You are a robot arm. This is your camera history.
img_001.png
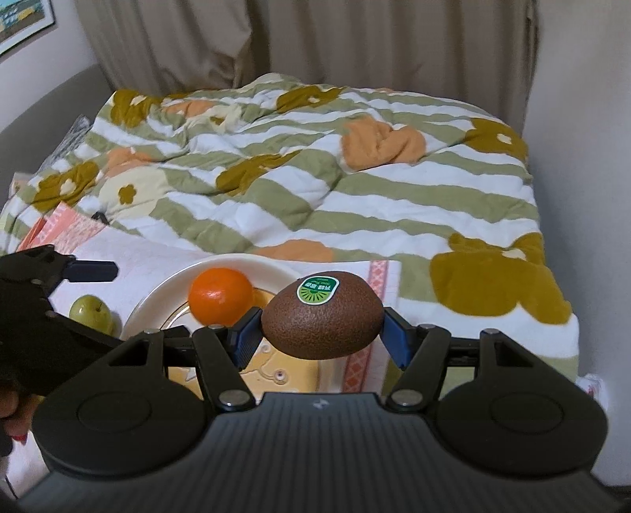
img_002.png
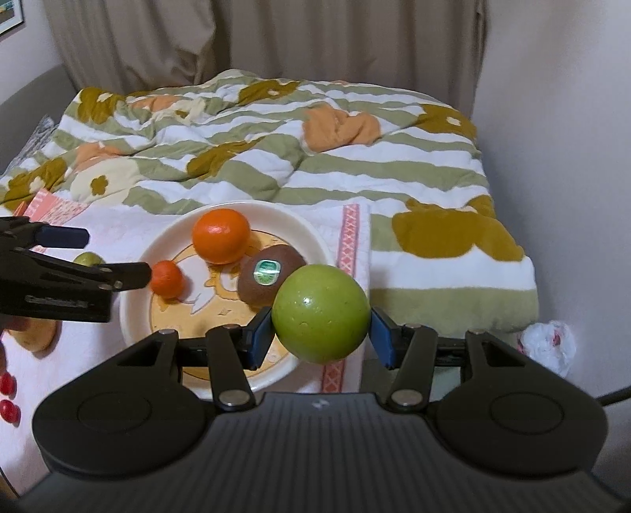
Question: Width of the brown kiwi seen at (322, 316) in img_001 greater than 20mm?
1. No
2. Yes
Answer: 2. Yes

